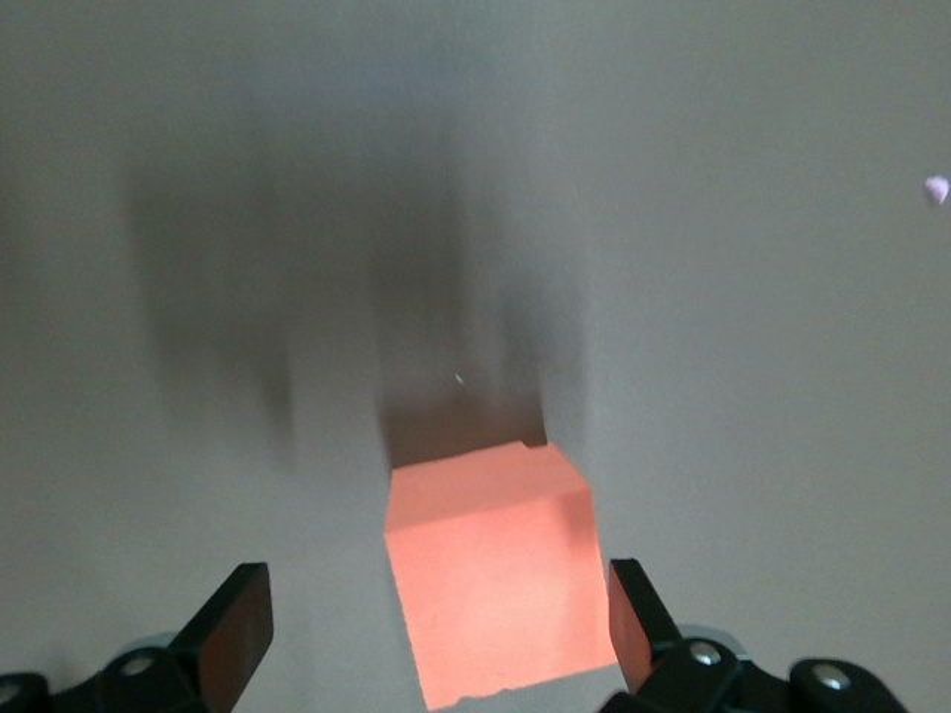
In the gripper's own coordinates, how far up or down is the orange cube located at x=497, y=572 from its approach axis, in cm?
down 0.7
